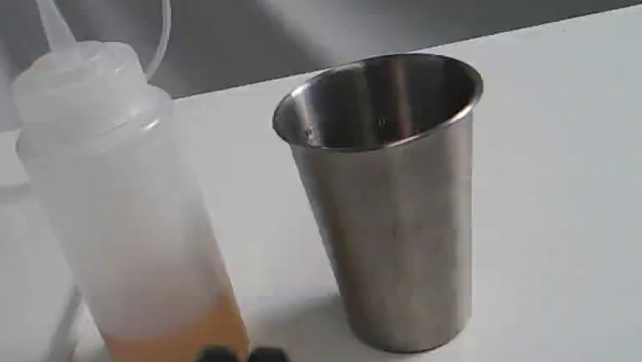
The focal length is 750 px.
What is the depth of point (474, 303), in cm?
39.4
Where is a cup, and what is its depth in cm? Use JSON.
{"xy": [392, 204], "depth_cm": 30.7}
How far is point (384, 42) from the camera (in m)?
1.054
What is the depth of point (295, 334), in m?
0.407
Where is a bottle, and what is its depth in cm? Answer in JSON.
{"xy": [126, 204], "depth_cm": 31.7}
